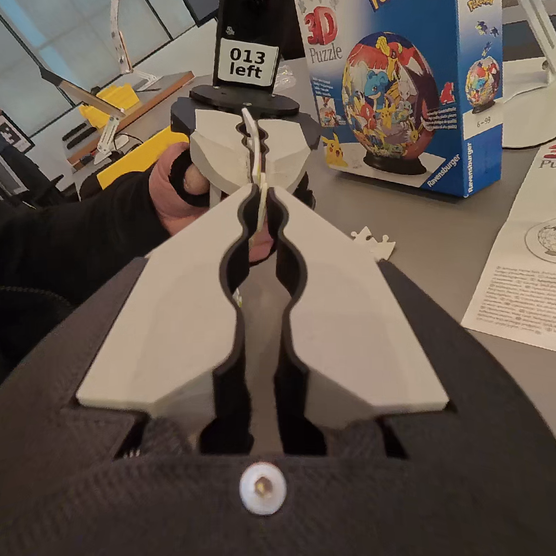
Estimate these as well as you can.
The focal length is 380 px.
For this image, is the camera closer to the blue puzzle box near column 404, row 74 or not, when compared with the surface at column 297, row 370?
No
For this image, is the camera closer to the surface at column 110, row 77 or not, when compared with the surface at column 535, row 124?
No
For this image, is the camera closer to the surface at column 41, row 69 or not, when compared with the surface at column 220, row 4?
No
Distance of the surface at column 318, row 505 from the lens?
The range from the camera to the surface at column 318, row 505 is 2.1 inches.
How far is the surface at column 179, row 474 from where the picture was taken?
By my estimate, the surface at column 179, row 474 is 2.1 inches from the camera.
If you measured straight from the blue puzzle box near column 404, row 74 to the surface at column 220, row 4 with a ruler, what would you get?
In the real scene, the blue puzzle box near column 404, row 74 and the surface at column 220, row 4 are separated by 6.8 inches, point to point.
How far is the surface at column 318, row 505 from the surface at column 179, row 474?
The actual distance between the surface at column 318, row 505 and the surface at column 179, row 474 is close to 0.7 inches.
